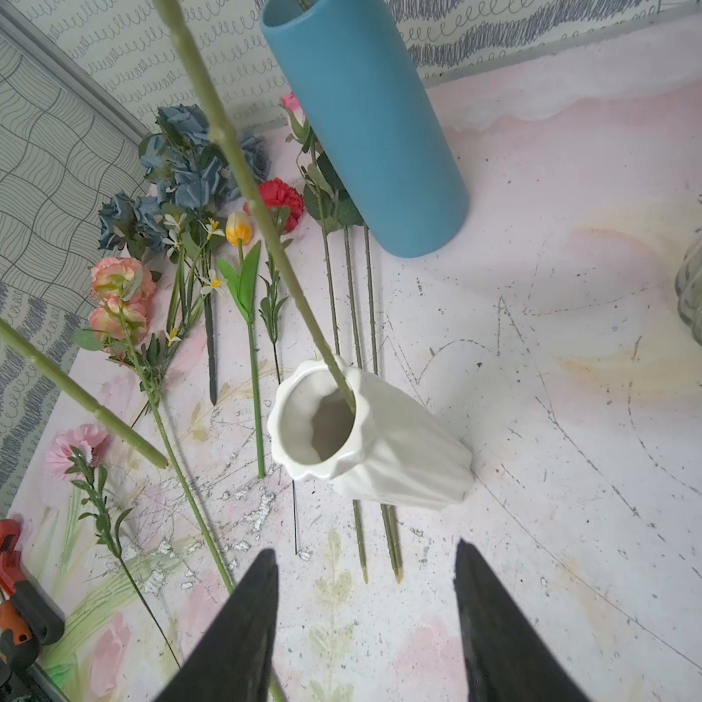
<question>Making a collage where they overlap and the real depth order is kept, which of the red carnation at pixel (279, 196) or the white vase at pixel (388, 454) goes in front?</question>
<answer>the white vase</answer>
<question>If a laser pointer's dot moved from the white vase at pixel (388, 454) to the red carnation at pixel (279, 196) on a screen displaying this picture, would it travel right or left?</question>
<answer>left</answer>
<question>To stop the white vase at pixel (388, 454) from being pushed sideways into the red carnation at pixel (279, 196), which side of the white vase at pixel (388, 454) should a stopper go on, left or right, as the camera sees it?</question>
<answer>left</answer>
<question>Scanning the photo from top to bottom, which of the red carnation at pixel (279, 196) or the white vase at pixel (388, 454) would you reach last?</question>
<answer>the white vase</answer>
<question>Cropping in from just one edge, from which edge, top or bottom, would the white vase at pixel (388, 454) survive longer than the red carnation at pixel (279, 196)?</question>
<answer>top</answer>
